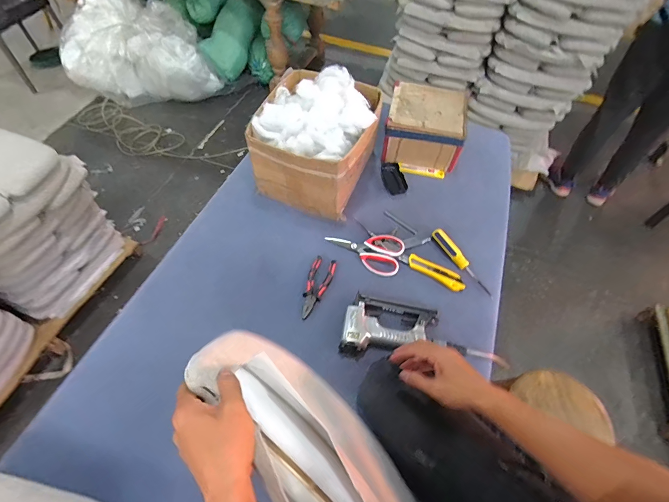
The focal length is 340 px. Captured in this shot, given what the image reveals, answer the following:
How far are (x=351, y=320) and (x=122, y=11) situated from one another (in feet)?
8.407

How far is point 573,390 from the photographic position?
92.2cm

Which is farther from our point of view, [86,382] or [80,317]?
[80,317]

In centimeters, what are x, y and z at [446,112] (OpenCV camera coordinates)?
(31.3, -38.6, 94.7)

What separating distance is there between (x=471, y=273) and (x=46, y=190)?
137.8 cm

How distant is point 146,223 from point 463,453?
181.5cm

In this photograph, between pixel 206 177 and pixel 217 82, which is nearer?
pixel 206 177

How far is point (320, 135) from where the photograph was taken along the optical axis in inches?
30.00

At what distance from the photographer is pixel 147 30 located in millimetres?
2084

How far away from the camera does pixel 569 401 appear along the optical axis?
91.2 centimetres

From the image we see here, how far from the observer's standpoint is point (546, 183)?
191.6 centimetres

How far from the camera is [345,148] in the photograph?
77.0 centimetres

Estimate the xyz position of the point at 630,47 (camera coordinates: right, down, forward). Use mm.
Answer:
(1289, -885, 1477)

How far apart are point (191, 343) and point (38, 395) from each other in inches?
46.16

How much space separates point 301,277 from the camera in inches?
30.29

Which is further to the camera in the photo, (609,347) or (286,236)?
(609,347)

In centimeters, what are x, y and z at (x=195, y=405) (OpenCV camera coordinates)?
(-13.8, 15.3, 33.6)

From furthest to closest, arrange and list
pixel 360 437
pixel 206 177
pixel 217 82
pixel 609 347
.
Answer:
1. pixel 217 82
2. pixel 206 177
3. pixel 609 347
4. pixel 360 437

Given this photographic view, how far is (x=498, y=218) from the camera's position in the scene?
2.996 feet

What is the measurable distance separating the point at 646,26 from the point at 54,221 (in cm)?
242.3

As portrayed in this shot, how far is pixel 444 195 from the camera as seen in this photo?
3.217 feet

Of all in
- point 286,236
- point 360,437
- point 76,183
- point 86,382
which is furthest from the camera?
point 76,183

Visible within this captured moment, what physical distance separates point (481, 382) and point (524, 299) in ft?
4.343
